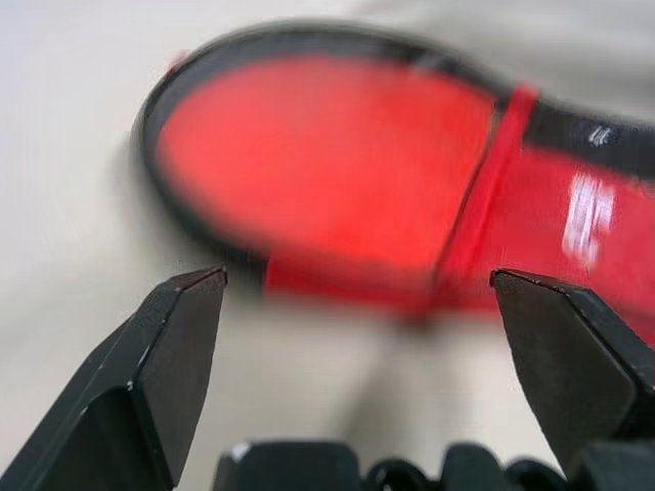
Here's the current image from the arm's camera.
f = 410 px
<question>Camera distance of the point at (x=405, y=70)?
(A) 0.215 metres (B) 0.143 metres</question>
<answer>A</answer>
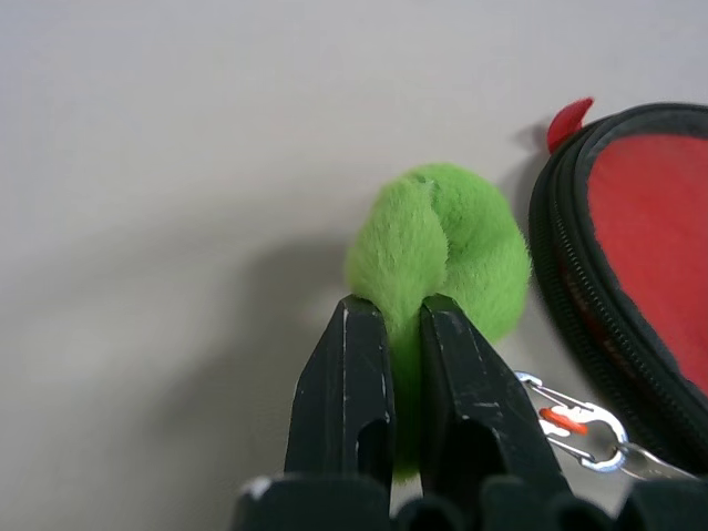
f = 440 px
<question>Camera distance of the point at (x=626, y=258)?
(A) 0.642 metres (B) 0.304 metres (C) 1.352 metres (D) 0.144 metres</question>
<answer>D</answer>
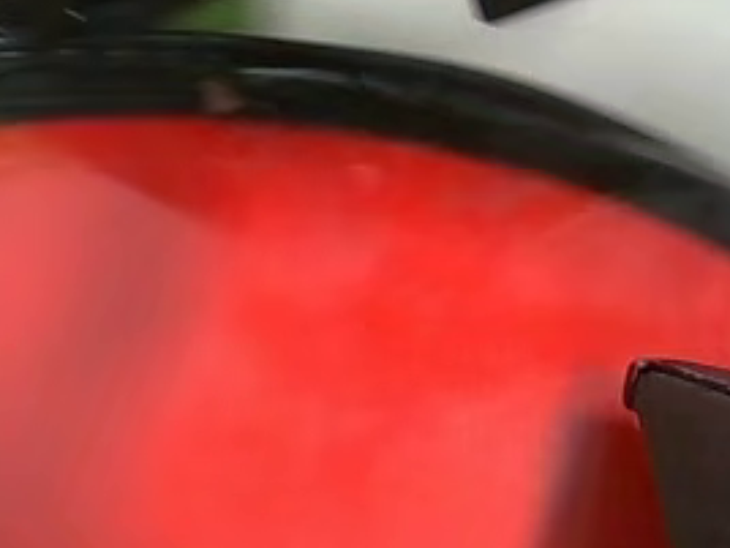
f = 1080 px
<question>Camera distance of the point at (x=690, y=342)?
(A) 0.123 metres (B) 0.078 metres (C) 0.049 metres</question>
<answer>A</answer>
